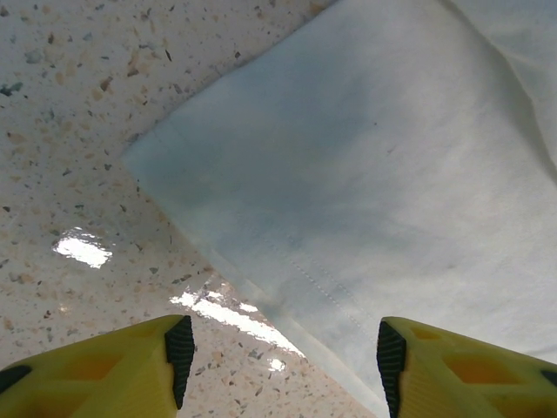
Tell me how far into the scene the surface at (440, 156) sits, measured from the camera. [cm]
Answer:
12.8cm.
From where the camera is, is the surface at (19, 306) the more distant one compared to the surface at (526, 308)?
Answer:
No.
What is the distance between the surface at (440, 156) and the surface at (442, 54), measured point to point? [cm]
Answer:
3.6cm.
